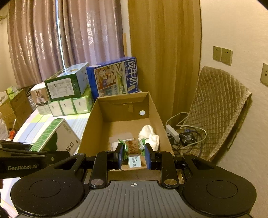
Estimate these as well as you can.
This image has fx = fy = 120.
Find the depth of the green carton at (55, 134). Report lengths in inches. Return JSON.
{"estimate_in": 6.1}
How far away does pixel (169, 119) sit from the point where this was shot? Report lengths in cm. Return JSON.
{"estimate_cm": 99.4}
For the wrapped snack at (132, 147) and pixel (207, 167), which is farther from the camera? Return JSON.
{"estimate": "wrapped snack at (132, 147)"}
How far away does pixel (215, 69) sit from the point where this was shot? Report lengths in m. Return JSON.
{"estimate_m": 0.585}
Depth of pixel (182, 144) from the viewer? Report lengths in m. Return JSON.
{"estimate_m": 0.814}
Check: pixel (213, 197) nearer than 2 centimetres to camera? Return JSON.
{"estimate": false}
